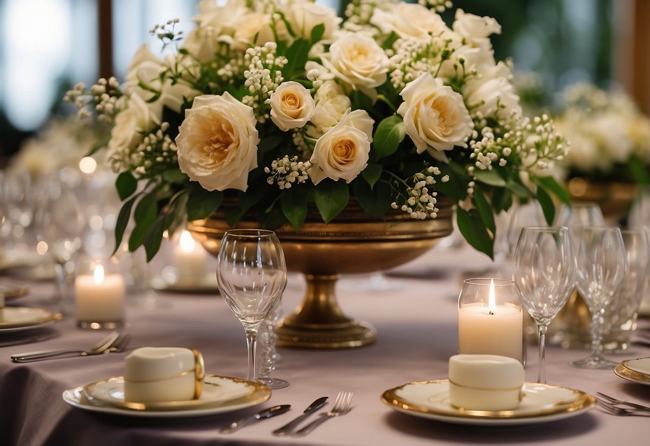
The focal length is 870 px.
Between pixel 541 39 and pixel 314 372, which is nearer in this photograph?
pixel 314 372

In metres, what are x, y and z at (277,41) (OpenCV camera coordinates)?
(-0.10, -0.37, 1.75)

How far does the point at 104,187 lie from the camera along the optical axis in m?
3.20

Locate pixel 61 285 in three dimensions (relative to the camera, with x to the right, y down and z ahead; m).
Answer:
(-0.67, 0.16, 2.23)

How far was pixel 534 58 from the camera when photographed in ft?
42.0

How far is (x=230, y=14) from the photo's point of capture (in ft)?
5.80

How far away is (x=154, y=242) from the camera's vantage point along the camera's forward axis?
5.64 feet

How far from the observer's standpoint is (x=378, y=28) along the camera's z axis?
1.84 m

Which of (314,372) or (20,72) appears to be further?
(20,72)

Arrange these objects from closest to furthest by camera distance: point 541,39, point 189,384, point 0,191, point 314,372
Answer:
1. point 189,384
2. point 314,372
3. point 0,191
4. point 541,39

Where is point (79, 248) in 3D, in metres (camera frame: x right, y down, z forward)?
(-0.63, 0.06, 2.25)

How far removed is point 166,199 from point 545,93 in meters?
3.43

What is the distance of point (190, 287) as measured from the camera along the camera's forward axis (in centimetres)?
237

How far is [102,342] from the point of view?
1.72 metres

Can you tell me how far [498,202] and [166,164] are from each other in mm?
676

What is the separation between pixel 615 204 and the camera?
3.23 m

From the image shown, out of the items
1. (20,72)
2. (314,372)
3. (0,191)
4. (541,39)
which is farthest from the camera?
(541,39)

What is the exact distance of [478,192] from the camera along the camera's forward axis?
169 cm

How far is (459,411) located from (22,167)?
457 centimetres

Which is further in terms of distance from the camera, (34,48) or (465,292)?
(34,48)

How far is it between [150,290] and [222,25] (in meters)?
0.80

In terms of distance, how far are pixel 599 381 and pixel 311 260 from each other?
22.7 inches

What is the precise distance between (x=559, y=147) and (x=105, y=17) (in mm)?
8948
